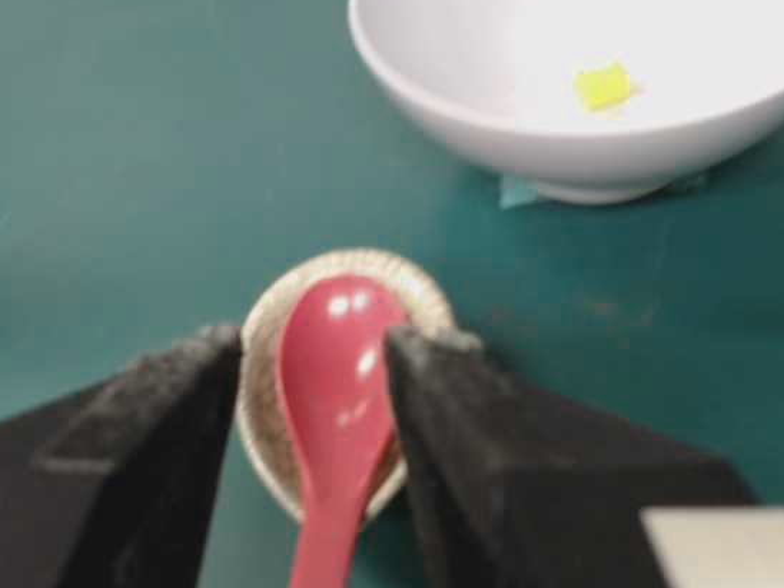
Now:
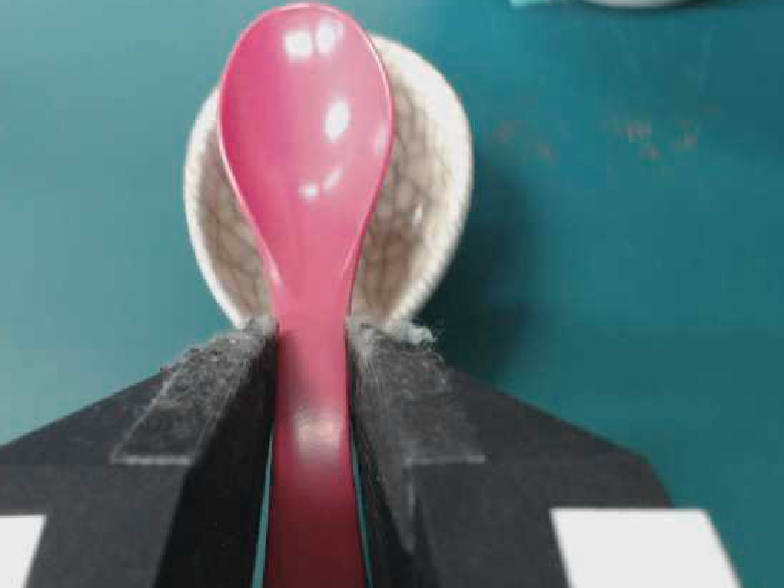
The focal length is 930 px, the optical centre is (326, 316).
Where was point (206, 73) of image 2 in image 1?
[259, 277]
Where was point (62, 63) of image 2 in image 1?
[147, 274]
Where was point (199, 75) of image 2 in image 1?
[253, 278]
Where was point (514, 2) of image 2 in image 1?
[503, 205]
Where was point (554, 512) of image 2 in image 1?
on the gripper
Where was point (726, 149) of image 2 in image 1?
[677, 322]
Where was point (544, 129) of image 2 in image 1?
[527, 311]
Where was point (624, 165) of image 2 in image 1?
[592, 339]
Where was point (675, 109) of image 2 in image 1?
[636, 289]
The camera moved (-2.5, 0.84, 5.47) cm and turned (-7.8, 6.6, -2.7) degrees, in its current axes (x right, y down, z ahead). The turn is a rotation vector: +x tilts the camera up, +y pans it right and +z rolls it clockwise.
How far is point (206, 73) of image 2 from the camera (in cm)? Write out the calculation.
In image 1: (259, 277)
Lens distortion: small
With the camera's turn undone = (259, 277) rotated by (7.8, -6.6, 2.7) degrees = (153, 141)
Parallax in y = 141 − 73 = 68 px
Pixels from centre = 141 − 316 = -175 px
Depth = (focal length × move down − pixels from centre × move ahead) ÷ parallax = (930 × 0.84 − (-175) × 5.47) ÷ 68 = (781.2 − (-957.25)) ÷ 68 = 1738.45 ÷ 68 = 25.6 cm
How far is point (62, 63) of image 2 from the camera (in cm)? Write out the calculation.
In image 1: (147, 274)
Lens distortion: small
With the camera's turn undone = (147, 274) rotated by (7.8, -6.6, 2.7) degrees = (34, 131)
Parallax in y = 131 − 63 = 68 px
Pixels from centre = 131 − 316 = -185 px
Depth = (focal length × move down − pixels from centre × move ahead) ÷ parallax = (930 × 0.84 − (-185) × 5.47) ÷ 68 = (781.2 − (-1011.95)) ÷ 68 = 1793.15 ÷ 68 = 26.4 cm
